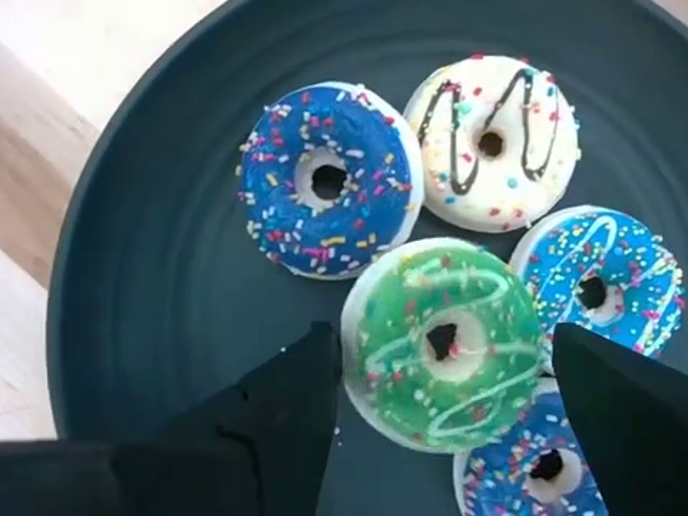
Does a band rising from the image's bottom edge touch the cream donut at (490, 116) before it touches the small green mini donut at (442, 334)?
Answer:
No
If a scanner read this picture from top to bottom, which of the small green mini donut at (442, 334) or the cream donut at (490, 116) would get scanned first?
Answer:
The cream donut
